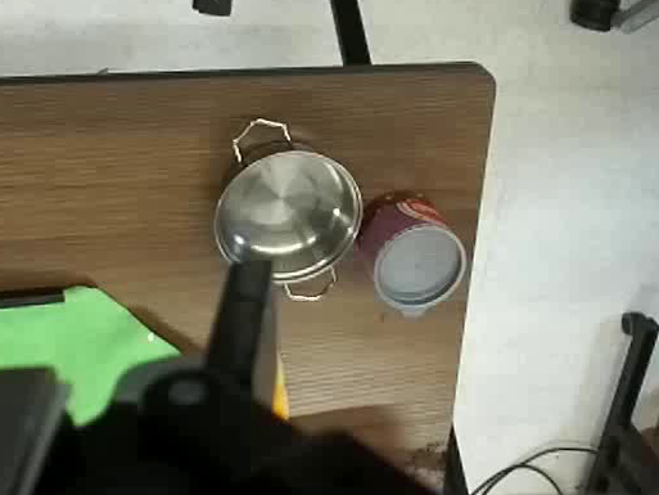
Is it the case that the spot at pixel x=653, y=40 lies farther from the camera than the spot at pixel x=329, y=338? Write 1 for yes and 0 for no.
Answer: 1
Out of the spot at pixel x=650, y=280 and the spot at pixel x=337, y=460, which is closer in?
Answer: The spot at pixel x=337, y=460
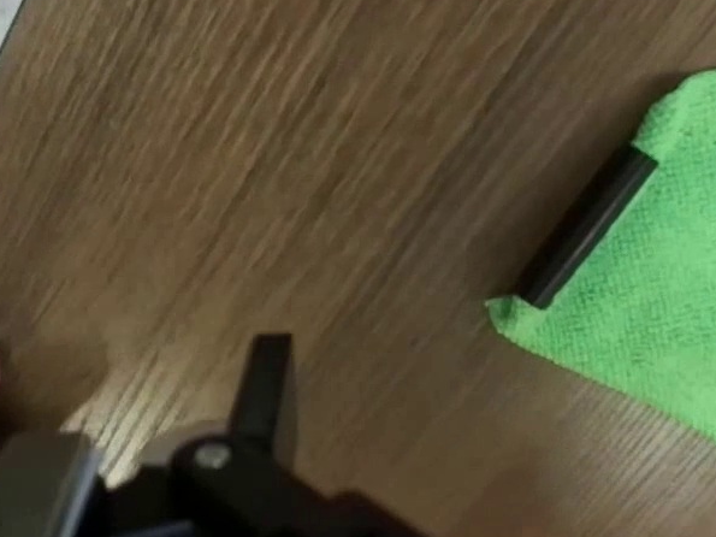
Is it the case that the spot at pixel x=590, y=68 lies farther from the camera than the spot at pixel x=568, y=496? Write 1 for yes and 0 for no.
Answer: 0
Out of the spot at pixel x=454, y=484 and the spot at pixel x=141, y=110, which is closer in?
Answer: The spot at pixel x=141, y=110
